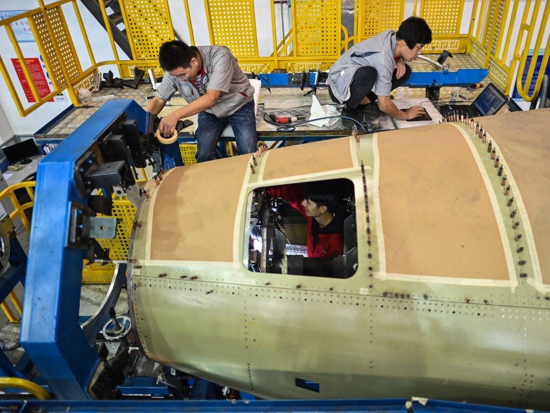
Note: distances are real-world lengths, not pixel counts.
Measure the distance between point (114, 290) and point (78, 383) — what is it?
0.88 metres

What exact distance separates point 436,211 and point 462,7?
6058 mm

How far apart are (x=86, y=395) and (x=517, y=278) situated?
2626 mm

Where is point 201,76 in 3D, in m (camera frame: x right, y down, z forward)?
(-0.82, -1.45, 4.70)

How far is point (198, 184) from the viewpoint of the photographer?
121 inches

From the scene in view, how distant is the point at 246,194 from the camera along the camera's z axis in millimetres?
2848

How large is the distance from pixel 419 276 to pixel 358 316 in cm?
41

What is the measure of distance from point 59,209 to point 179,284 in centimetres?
83

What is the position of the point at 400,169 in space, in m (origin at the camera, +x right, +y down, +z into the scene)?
(0.81, -0.24, 2.70)

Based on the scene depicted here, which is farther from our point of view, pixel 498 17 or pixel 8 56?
pixel 8 56

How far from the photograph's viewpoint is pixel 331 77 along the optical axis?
5.56 meters

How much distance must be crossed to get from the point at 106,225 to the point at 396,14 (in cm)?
630

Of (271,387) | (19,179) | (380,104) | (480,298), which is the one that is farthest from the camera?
(19,179)

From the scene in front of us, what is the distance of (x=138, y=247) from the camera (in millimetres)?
2807

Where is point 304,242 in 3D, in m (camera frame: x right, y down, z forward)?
(0.30, 0.37, 4.32)

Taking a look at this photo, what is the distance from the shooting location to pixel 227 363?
2.73 m

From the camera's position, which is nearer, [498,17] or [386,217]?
[386,217]

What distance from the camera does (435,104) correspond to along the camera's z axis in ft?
19.7

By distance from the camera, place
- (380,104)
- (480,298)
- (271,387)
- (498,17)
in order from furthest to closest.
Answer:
(498,17) → (380,104) → (271,387) → (480,298)

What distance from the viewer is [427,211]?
2.51m

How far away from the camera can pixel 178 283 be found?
266 cm

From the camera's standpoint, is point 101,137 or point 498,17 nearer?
point 101,137

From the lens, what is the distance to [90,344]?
9.93 feet
